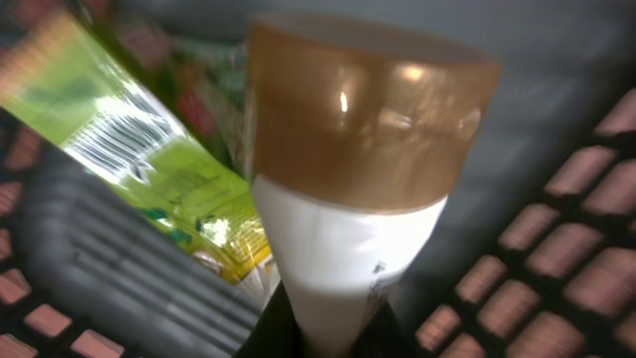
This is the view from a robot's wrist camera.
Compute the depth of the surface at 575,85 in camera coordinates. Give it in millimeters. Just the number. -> 169
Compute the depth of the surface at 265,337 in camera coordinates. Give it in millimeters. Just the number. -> 63
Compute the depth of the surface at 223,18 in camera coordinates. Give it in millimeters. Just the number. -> 170
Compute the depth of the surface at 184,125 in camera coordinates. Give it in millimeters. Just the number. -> 101
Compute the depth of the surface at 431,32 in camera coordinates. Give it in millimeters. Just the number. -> 169
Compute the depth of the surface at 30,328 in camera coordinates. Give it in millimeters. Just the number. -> 176
